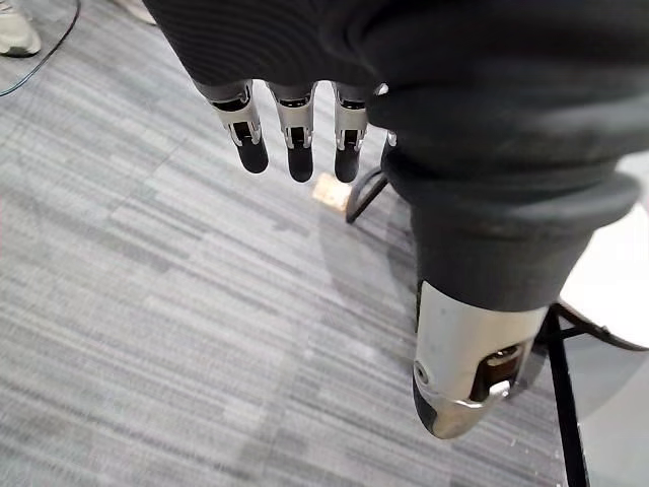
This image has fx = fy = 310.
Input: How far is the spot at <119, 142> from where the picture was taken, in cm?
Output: 72.8 centimetres.
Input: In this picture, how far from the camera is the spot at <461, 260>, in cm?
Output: 6.9 centimetres.
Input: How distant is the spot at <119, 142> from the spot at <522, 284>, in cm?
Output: 89.9 centimetres.
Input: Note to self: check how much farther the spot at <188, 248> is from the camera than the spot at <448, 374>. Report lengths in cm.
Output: 58.6 centimetres.
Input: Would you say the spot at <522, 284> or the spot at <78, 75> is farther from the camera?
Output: The spot at <78, 75>.
